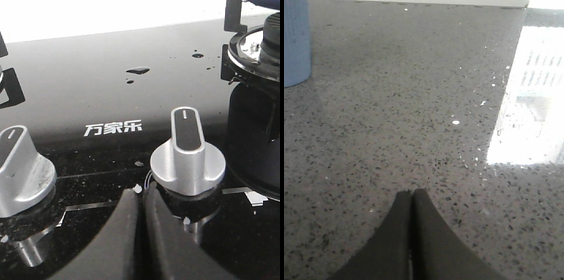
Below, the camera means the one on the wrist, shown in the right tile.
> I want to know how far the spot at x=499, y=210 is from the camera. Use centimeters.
16
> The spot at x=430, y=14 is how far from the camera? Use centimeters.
48
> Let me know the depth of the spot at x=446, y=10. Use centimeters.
51
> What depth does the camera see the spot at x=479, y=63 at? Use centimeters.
33
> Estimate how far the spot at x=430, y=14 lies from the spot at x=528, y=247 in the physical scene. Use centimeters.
43
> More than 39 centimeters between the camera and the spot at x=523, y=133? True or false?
false
